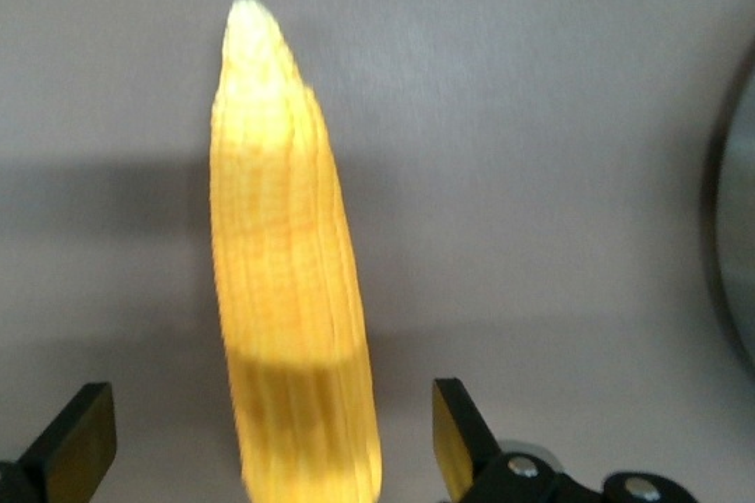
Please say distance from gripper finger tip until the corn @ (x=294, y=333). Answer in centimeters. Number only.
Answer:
1.9
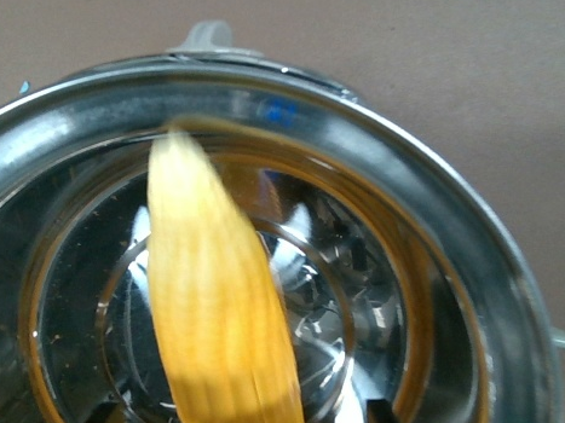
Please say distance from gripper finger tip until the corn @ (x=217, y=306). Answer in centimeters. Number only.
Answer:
3.9
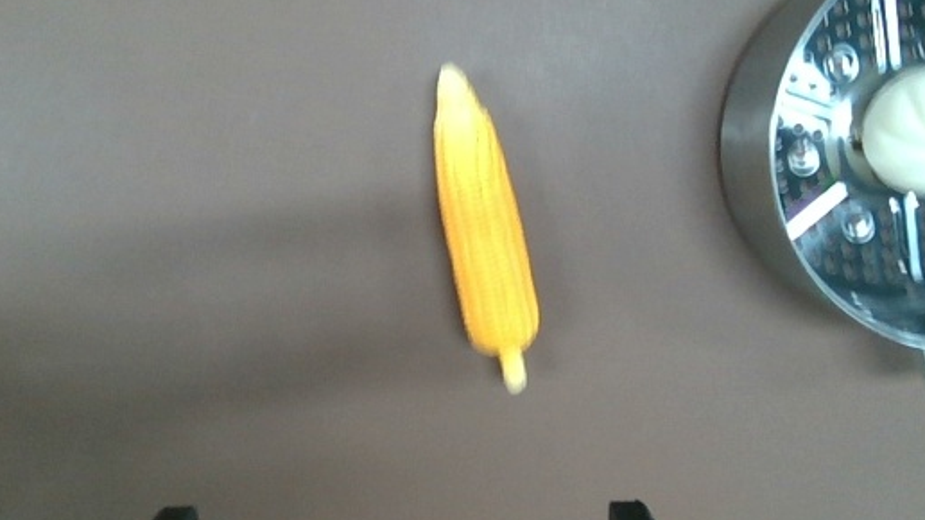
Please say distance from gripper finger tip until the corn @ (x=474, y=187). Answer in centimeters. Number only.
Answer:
28.3
